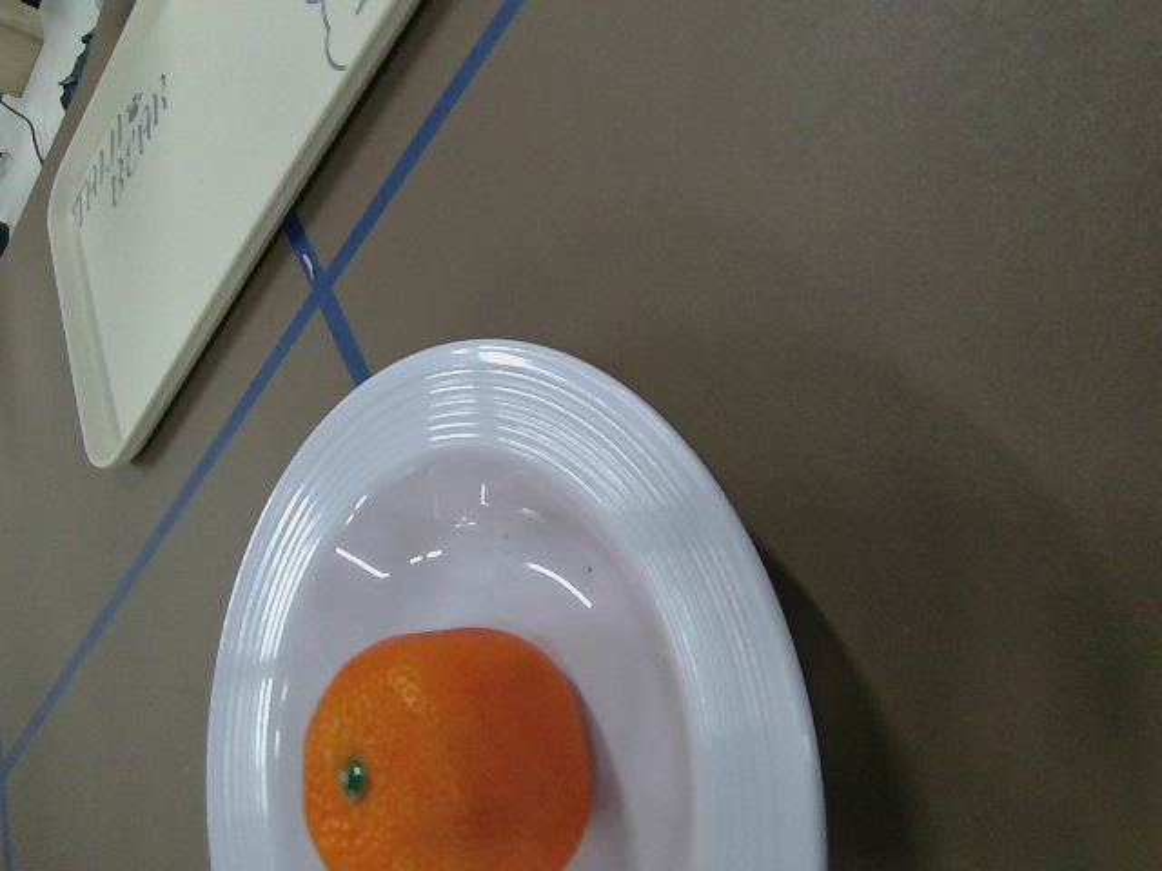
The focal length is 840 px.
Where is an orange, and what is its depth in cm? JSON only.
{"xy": [445, 752], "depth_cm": 18.3}
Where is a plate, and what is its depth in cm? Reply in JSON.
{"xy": [491, 485], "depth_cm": 23.3}
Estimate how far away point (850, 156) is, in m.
0.204
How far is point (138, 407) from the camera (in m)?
0.449
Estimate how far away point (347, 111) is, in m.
0.349
